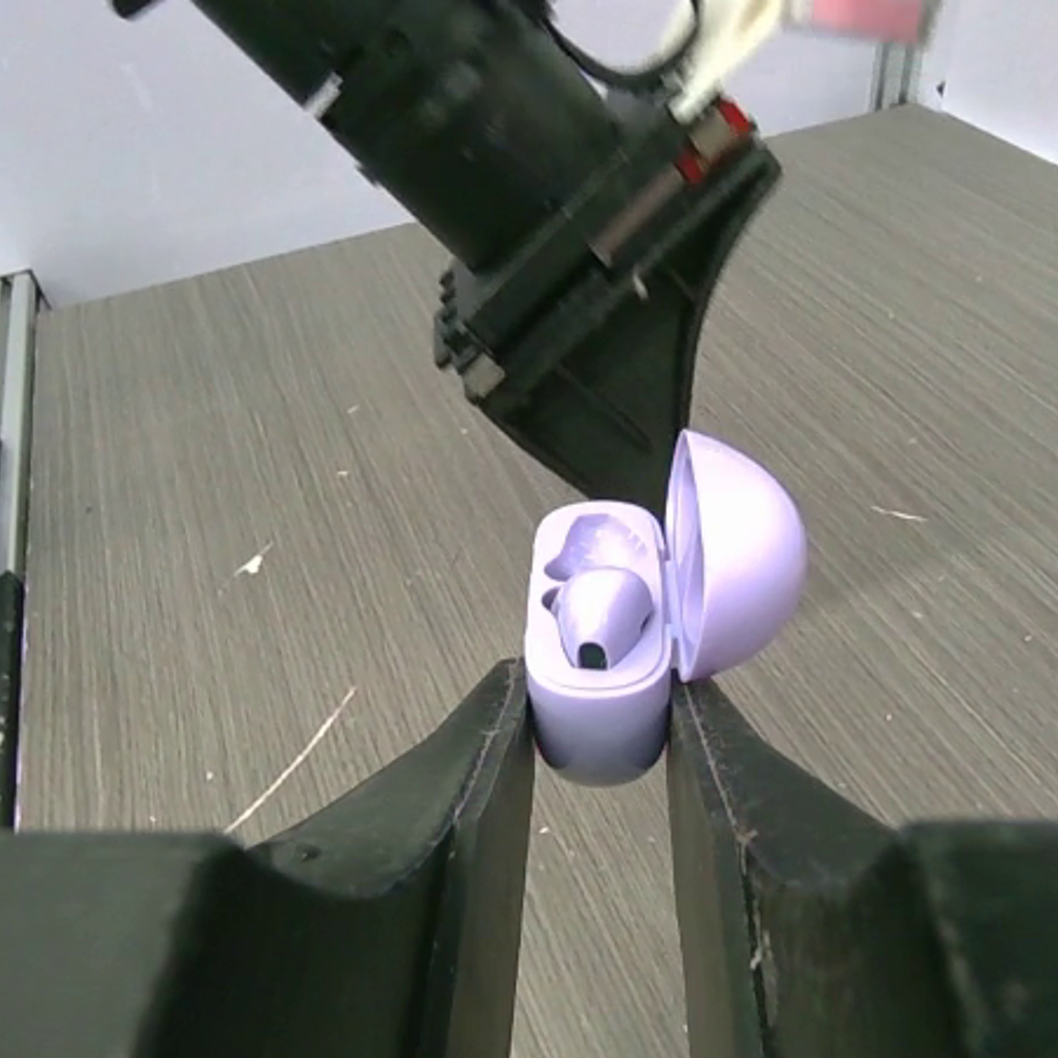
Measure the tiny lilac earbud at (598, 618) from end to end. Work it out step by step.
Real span ≈ 1.4 cm
Opposite edges: (561, 630), (652, 602)
Apparent span = sqrt((652 - 561)^2 + (630 - 602)^2) = 95 px
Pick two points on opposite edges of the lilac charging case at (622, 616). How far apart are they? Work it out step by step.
Real span ≈ 4.6 cm
Opposite edges: (532, 711), (763, 470)
Apparent span = sqrt((763 - 532)^2 + (711 - 470)^2) = 334 px
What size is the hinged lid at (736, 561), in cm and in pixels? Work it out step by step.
Real span ≈ 3.1 cm
Opposite edges: (732, 449), (740, 663)
Apparent span = sqrt((740 - 732)^2 + (663 - 449)^2) = 214 px
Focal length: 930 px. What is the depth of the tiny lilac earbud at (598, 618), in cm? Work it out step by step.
Depth = focal length * real span / apparent span = 930 * 1.4 / 95 = 13.7 cm
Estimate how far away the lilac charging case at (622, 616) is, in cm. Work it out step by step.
Depth = focal length * real span / apparent span = 930 * 4.6 / 334 = 12.8 cm
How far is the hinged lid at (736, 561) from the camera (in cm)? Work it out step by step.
Depth = focal length * real span / apparent span = 930 * 3.1 / 214 = 13.5 cm
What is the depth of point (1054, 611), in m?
0.37
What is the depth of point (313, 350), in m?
0.55
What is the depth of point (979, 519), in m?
0.41
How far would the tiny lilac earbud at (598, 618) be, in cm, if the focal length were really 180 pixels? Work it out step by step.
Depth = focal length * real span / apparent span = 180 * 1.4 / 95 = 2.7 cm
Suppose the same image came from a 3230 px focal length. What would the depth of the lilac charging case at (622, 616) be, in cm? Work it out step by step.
Depth = focal length * real span / apparent span = 3230 * 4.6 / 334 = 44.5 cm
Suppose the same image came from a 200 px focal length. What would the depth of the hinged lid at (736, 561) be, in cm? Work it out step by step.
Depth = focal length * real span / apparent span = 200 * 3.1 / 214 = 2.9 cm
